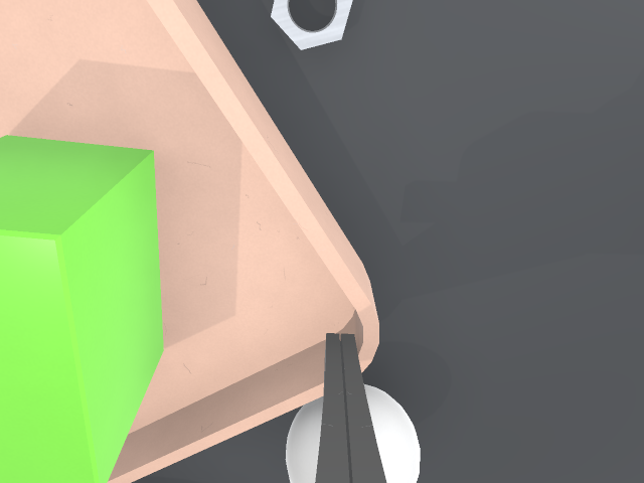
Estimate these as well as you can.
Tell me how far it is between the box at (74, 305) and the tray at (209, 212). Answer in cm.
approximately 6.1 centimeters
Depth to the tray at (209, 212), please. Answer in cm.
approximately 15.1 centimeters
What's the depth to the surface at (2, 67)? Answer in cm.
approximately 13.0 centimeters
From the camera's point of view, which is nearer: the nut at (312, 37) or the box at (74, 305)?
the box
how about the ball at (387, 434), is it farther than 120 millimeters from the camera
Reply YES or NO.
YES
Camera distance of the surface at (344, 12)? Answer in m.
approximately 0.119 meters
